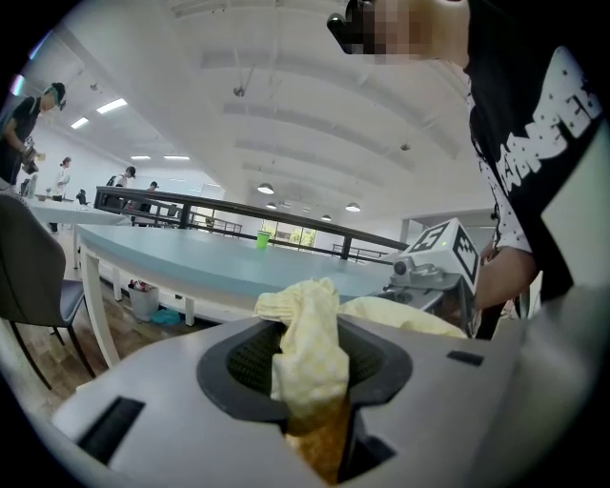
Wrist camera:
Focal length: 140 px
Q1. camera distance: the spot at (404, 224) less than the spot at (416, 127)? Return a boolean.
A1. false

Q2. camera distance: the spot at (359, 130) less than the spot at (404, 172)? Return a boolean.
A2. true

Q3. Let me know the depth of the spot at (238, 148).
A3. 4.22m

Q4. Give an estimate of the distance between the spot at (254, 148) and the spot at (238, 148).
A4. 0.56m

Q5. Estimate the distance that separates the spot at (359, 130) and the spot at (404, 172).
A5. 2.22m

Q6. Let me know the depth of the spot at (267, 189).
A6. 4.32m

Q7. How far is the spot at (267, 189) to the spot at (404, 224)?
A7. 4.71m

